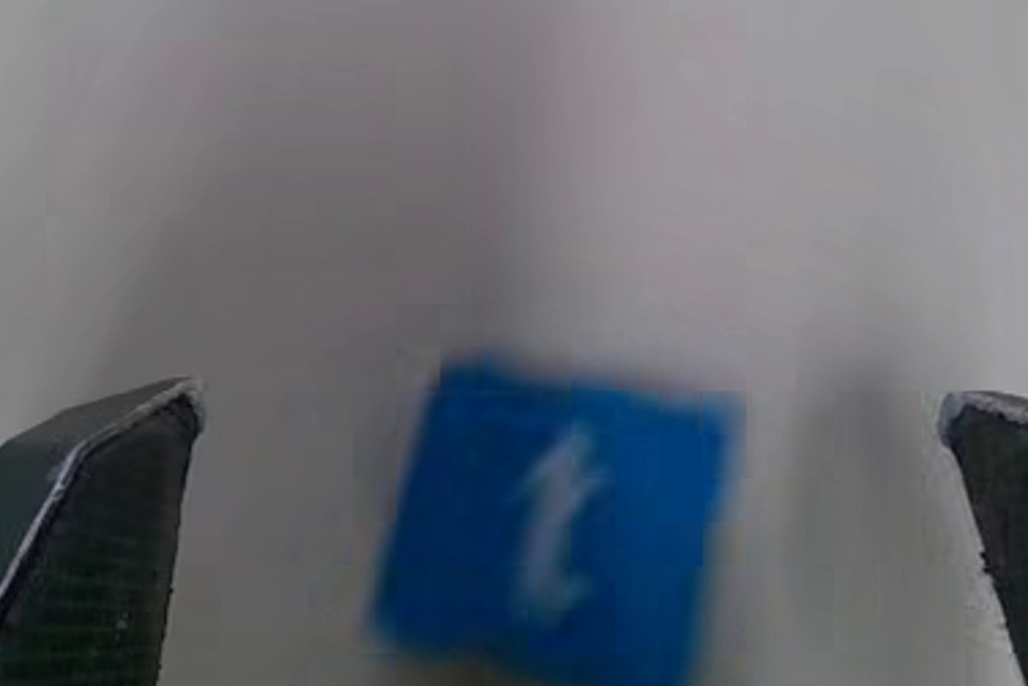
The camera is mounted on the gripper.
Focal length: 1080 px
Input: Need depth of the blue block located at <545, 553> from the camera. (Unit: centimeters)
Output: 10.6
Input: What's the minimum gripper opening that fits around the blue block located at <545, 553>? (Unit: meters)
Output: 0.031
